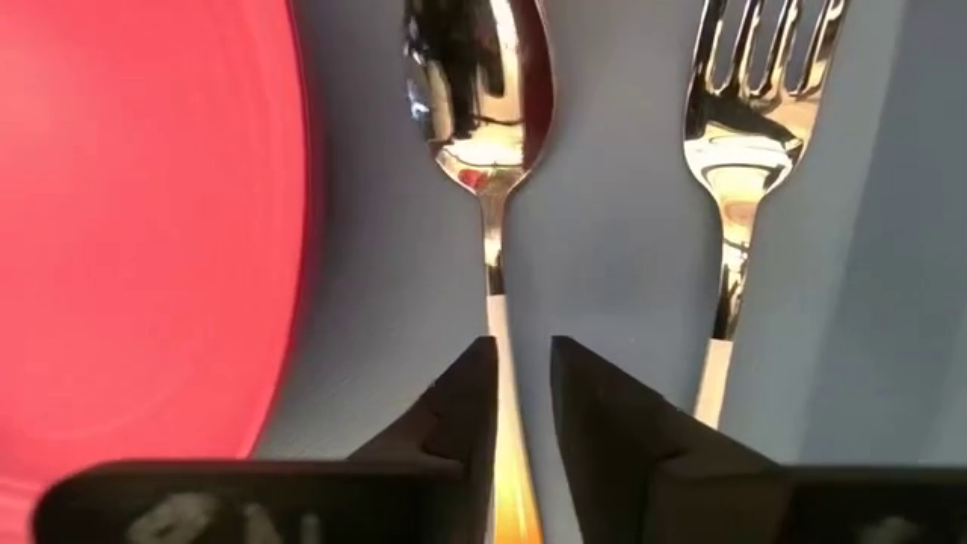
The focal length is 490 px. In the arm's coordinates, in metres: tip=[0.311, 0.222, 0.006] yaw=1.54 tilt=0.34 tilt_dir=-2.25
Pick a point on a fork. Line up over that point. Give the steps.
Fork: at (750, 118)
Spot straight below the gripper: (543, 336)
Offset right in the picture: about 0.043 m
Offset up in the picture: about 0.052 m
Picture right, in the arm's axes = (cos(yaw), sin(yaw)) = (cos(1.54), sin(1.54)) = (0.031, 1.000)
Picture up, in the arm's axes = (-sin(yaw), cos(yaw)) = (-1.000, 0.031)
Move = offset right * picture right + offset up * picture up = 0.043 * (0.031, 1.000) + 0.052 * (-1.000, 0.031) = (-0.051, 0.045) m
Target = tip + move = (0.311, 0.222) + (-0.051, 0.045) = (0.260, 0.267) m
Distance to move = sqrt((-0.051)^2 + 0.045^2) = 0.068 m
Lined up to begin with (within 0.02 m)? 0.068 >= 0.02, so no
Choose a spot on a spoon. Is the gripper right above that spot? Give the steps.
Spoon: at (478, 52)
Spot straight below the gripper: (543, 336)
Offset right in the picture: about -0.014 m
Offset up in the picture: about 0.067 m
Picture right, in the arm's axes = (cos(yaw), sin(yaw)) = (cos(1.54), sin(1.54)) = (0.031, 1.000)
Picture up, in the arm's axes = (-sin(yaw), cos(yaw)) = (-1.000, 0.031)
Move = offset right * picture right + offset up * picture up = -0.014 * (0.031, 1.000) + 0.067 * (-1.000, 0.031) = (-0.067, -0.012) m
Target = tip + move = (0.311, 0.222) + (-0.067, -0.012) = (0.244, 0.210) m
Distance to move = sqrt((-0.067)^2 + (-0.012)^2) = 0.068 m
Lined up (within 0.02 m)? 0.068 >= 0.02, so no
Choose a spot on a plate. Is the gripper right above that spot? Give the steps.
Plate: at (153, 120)
Spot straight below the gripper: (543, 336)
Offset right in the picture: about -0.108 m
Offset up in the picture: about 0.056 m
Picture right, in the arm's axes = (cos(yaw), sin(yaw)) = (cos(1.54), sin(1.54)) = (0.031, 1.000)
Picture up, in the arm's axes = (-sin(yaw), cos(yaw)) = (-1.000, 0.031)
Move = offset right * picture right + offset up * picture up = -0.108 * (0.031, 1.000) + 0.056 * (-1.000, 0.031) = (-0.059, -0.106) m
Target = tip + move = (0.311, 0.222) + (-0.059, -0.106) = (0.252, 0.116) m
Distance to move = sqrt((-0.059)^2 + (-0.106)^2) = 0.121 m
Lined up (within 0.02 m)? 0.121 >= 0.02, so no
